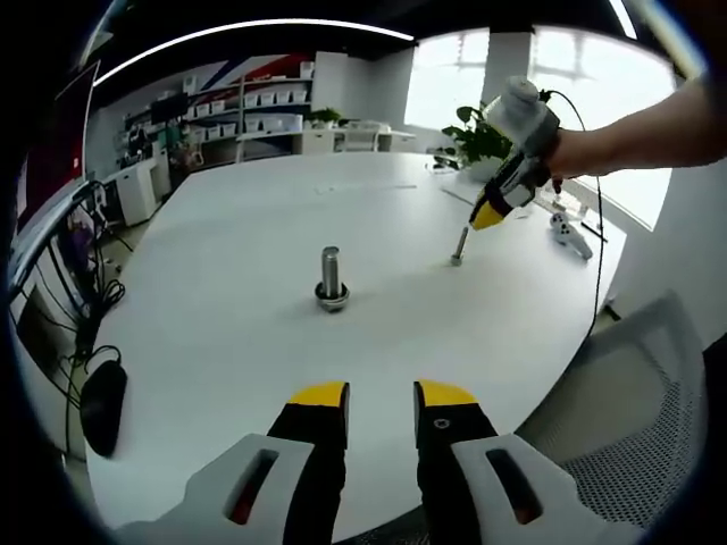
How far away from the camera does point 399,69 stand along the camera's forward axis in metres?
3.287

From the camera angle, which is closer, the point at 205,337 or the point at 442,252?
the point at 205,337

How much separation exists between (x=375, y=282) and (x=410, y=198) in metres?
0.353

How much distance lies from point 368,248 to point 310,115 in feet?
11.177

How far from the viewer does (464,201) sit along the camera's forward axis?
62.9 centimetres

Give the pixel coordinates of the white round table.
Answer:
(216,329)

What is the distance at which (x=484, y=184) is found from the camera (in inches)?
33.49

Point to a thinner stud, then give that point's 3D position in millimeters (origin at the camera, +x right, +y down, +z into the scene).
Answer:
(459, 245), at (120, -44, 335)

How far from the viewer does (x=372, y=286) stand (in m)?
0.296

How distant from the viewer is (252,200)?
19.55 inches

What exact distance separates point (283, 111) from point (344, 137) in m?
2.403

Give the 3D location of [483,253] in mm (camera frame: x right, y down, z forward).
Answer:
(187, -40, 396)

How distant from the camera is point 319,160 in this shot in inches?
34.38

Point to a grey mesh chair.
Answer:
(642,385)

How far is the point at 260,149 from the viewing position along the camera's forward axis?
3.947m

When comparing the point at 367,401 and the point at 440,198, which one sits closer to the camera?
the point at 367,401

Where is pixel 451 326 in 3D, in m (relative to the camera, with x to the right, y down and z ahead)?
(0.082, 0.056, 0.255)

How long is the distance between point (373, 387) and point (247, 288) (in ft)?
0.633

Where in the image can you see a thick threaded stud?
(331,276)

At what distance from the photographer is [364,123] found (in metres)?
2.586

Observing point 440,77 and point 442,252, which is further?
point 440,77

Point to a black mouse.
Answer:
(102, 403)
